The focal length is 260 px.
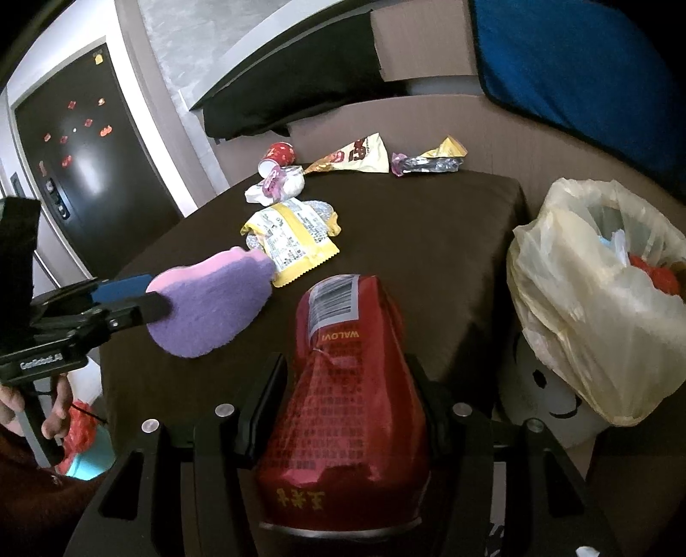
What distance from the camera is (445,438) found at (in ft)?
0.217

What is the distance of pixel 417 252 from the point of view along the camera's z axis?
21.9 centimetres

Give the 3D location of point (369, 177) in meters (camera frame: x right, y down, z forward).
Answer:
(0.044, -0.170, 0.373)

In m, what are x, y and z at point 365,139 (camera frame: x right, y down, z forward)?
(0.041, -0.255, 0.392)

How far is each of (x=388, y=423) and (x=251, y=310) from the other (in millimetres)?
159

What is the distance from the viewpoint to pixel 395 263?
216mm

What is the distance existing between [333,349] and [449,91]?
0.379m

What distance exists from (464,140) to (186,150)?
0.921 m

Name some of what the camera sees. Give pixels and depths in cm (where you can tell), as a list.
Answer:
- yellowish plastic bag (600, 300)
- red crumpled can (343, 407): 7.1 cm

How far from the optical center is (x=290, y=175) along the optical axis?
0.369 metres

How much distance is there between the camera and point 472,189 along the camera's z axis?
27.9 centimetres

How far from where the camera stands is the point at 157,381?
0.182 m

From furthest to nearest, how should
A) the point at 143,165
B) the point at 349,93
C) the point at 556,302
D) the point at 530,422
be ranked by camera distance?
the point at 143,165, the point at 349,93, the point at 556,302, the point at 530,422

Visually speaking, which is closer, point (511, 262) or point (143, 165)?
point (511, 262)

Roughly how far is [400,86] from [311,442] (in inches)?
17.49

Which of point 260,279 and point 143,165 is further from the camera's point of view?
point 143,165

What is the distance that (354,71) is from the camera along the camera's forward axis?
0.305m

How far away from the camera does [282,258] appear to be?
229 millimetres
